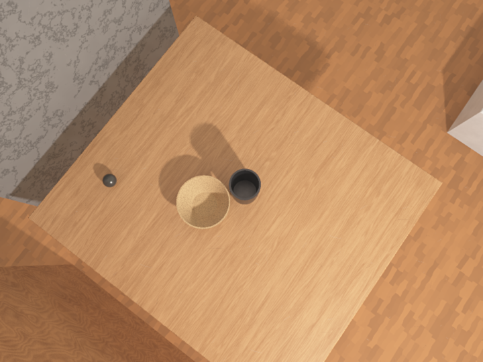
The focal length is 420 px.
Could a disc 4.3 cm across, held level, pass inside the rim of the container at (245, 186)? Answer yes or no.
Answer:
yes
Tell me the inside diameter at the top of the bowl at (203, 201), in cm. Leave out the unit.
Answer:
14.0
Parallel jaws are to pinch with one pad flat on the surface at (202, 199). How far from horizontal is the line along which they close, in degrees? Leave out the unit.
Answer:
90
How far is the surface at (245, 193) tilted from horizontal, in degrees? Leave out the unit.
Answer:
0
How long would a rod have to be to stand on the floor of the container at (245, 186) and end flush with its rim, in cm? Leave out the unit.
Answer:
11.9
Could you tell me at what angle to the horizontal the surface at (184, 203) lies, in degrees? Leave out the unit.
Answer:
56
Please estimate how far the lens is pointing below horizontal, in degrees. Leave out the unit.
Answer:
80
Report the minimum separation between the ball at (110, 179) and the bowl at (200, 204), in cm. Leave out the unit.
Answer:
19.0
